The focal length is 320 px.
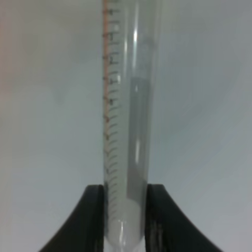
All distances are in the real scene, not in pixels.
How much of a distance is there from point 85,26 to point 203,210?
19.2 cm

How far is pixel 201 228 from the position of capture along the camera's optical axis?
297 millimetres

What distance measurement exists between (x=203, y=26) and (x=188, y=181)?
13.4cm

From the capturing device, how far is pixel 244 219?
0.299m

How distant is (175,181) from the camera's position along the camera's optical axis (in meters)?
0.289

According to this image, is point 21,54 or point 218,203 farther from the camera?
point 218,203

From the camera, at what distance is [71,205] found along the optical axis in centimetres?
28.3

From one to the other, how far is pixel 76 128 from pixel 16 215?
9.3 cm

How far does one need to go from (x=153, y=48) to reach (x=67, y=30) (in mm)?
72

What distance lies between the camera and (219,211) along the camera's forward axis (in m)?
0.296

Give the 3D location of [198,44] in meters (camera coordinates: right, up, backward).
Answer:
(0.061, 0.068, -0.272)

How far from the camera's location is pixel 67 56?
265 millimetres

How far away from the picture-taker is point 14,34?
0.259 metres

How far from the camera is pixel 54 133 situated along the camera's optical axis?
274 millimetres

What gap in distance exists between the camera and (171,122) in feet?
0.922

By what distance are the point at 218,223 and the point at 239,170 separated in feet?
0.172

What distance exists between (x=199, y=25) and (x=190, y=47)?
1.8 centimetres

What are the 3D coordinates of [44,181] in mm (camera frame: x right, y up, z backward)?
(-72, -49, -279)

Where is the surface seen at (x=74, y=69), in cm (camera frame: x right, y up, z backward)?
(-4.3, 4.7, -26.7)
